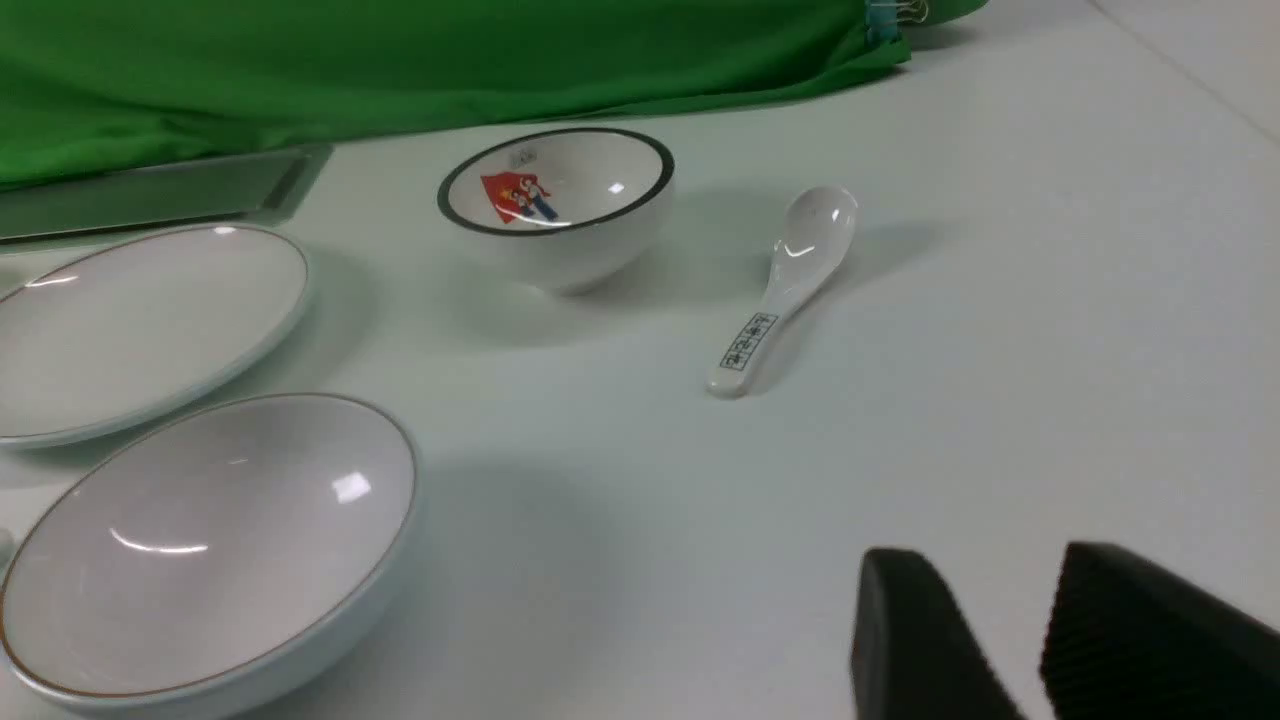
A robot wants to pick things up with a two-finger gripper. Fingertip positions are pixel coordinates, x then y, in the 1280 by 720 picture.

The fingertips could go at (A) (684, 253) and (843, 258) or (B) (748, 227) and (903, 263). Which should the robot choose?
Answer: B

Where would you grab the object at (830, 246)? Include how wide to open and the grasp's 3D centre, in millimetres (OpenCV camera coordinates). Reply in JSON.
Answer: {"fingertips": [[753, 248], [872, 264]], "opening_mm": 59, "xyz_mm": [73, -58, 432]}

